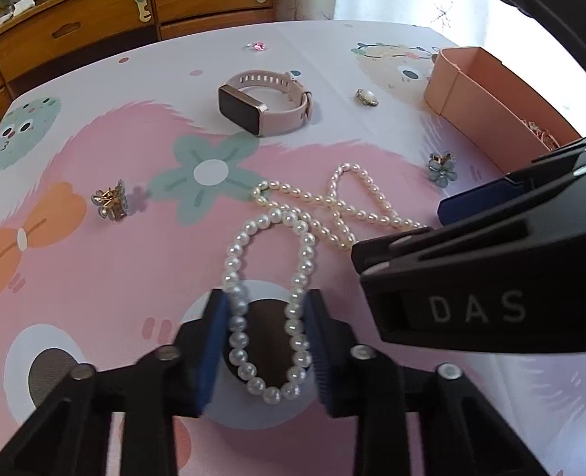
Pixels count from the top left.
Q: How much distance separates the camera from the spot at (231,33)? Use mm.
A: 281 mm.
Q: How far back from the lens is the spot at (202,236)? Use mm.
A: 147 mm.
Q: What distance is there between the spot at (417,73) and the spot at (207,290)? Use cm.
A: 30 cm.
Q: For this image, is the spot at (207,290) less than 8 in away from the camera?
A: Yes.
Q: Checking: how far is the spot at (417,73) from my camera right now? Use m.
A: 0.26 m.
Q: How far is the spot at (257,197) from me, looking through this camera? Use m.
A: 0.16 m.
